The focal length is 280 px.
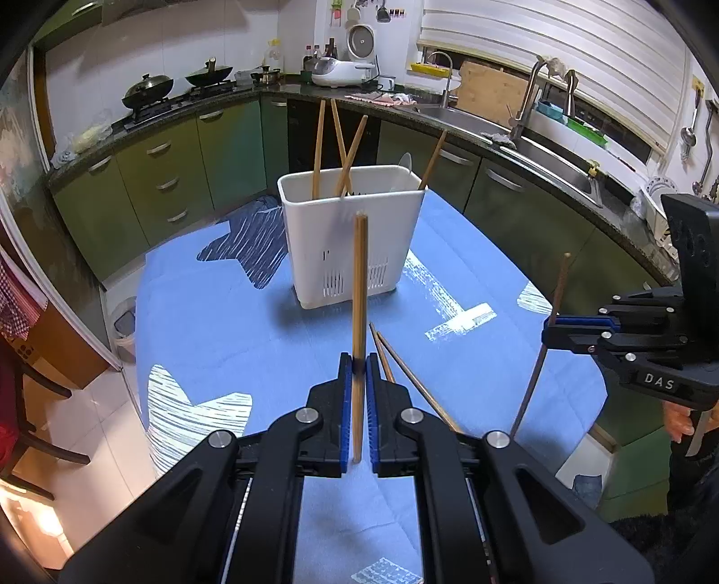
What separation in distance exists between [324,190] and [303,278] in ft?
0.324

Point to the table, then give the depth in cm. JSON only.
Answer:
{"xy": [224, 322], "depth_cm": 32.4}

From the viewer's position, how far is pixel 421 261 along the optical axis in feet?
1.395

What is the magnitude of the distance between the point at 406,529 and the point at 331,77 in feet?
5.327

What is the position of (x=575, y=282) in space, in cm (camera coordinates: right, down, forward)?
(69.4, -3.6, 67.6)

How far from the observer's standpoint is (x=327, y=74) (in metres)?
1.084

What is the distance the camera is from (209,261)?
0.393m

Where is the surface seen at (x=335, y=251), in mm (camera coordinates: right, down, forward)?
(-22, -44, 282)

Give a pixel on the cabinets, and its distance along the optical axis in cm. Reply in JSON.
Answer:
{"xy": [170, 180], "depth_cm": 115.8}

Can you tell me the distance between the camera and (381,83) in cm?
118.0

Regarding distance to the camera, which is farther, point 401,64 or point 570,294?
point 401,64

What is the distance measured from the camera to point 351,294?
0.352 metres

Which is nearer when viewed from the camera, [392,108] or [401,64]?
[392,108]

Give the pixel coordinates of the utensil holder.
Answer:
(354, 242)

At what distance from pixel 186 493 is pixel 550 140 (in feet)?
4.760

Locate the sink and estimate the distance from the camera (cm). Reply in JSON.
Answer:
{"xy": [552, 165], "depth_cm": 70.7}

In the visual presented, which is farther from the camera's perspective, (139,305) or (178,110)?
(178,110)

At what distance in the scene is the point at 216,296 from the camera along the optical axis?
349 mm

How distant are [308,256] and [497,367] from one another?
26.4cm

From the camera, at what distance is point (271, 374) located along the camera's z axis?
11.31 inches

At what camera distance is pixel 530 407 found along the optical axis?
27.5 cm
